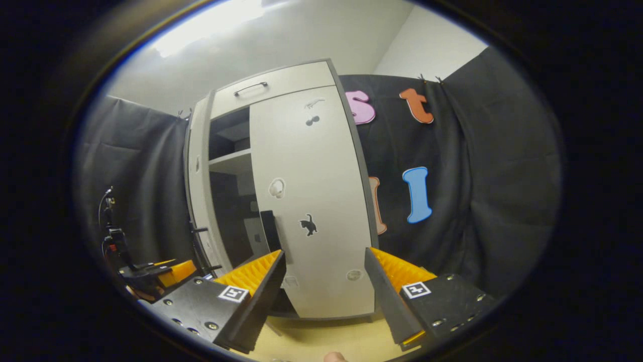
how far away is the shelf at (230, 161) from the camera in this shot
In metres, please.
Roughly 0.476 metres.
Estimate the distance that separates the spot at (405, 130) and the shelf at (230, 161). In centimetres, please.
Roughly 85.6 centimetres.
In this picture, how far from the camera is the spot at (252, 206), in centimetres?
Roughly 70.2 centimetres.
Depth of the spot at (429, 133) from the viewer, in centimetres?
Roughly 75.0 centimetres.
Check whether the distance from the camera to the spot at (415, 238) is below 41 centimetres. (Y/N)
N.
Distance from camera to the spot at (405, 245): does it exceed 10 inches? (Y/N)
Y.
